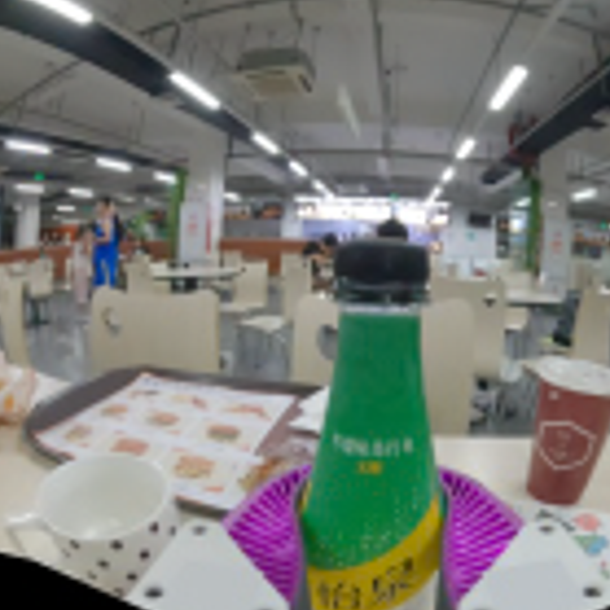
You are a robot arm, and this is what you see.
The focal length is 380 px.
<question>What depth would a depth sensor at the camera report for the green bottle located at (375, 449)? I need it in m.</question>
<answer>About 0.09 m.</answer>
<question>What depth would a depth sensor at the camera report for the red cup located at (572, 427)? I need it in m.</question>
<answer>About 0.24 m.</answer>
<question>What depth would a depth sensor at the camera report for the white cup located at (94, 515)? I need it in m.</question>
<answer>About 0.20 m.</answer>
